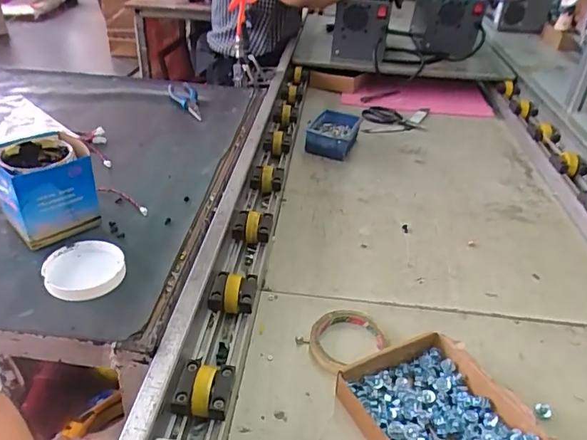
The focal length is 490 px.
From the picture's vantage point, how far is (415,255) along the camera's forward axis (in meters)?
0.750

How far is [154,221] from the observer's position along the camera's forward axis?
2.167ft

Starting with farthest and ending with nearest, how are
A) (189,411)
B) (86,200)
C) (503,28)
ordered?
(503,28), (86,200), (189,411)

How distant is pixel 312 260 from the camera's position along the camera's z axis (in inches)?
28.89

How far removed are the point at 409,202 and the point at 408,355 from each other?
0.384 metres

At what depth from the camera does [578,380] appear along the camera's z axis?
571 mm

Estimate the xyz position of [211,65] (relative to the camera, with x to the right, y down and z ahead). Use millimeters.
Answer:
(-252, -476, 1499)

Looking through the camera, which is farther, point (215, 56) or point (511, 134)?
point (215, 56)

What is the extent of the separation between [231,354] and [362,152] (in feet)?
2.036

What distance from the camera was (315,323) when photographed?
1.991 ft

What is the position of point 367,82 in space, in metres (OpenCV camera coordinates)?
(0.196, -0.365, 1.298)

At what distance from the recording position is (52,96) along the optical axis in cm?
99.9

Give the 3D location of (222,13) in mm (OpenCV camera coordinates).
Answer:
(-192, -556, 1309)

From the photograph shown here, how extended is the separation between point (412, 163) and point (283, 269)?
44.7 centimetres

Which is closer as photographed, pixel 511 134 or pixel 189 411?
pixel 189 411

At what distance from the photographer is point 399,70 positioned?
1332 mm

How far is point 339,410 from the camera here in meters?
0.514

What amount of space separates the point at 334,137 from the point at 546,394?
0.609 m

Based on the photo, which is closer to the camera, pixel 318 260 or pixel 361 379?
pixel 361 379

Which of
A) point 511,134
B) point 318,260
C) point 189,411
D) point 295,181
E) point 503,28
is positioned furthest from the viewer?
point 503,28

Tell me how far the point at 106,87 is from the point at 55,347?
732 mm

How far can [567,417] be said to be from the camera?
53.0 centimetres

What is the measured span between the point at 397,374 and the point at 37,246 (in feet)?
1.470
